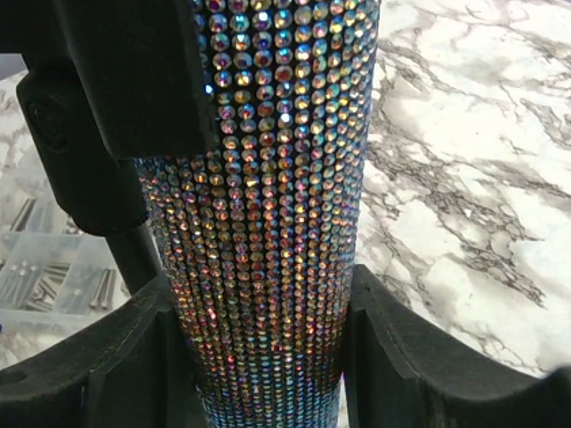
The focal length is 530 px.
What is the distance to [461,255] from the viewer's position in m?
0.396

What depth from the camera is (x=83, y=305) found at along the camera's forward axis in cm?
39.7

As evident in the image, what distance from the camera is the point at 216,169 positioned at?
0.076 metres

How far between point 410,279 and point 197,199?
1.077ft

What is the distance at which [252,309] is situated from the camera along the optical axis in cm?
9.5

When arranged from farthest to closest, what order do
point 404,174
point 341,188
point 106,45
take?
point 404,174 → point 341,188 → point 106,45

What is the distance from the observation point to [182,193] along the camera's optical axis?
80mm

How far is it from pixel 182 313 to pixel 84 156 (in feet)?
0.131

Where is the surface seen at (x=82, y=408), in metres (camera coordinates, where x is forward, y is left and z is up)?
(0.067, 0.026, -0.025)

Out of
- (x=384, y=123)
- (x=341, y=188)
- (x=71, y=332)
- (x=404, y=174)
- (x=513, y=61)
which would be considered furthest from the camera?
(x=513, y=61)

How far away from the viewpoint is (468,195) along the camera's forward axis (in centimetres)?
43.0

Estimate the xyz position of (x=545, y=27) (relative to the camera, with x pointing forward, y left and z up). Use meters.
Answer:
(0.562, -0.280, 0.200)

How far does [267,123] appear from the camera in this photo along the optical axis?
7.2 centimetres

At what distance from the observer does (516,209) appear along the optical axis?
16.41 inches

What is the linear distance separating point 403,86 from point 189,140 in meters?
0.485

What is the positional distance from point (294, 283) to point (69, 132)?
57 millimetres

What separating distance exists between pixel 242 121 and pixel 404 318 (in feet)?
0.167

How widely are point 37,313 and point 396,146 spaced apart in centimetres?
31.6

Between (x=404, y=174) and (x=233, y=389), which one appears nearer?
(x=233, y=389)

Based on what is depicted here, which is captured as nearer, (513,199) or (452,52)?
(513,199)

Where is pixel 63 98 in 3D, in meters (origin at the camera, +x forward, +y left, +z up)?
(0.104, 0.044, 0.023)

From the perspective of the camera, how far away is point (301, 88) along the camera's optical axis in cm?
7.1

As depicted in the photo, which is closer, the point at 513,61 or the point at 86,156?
the point at 86,156
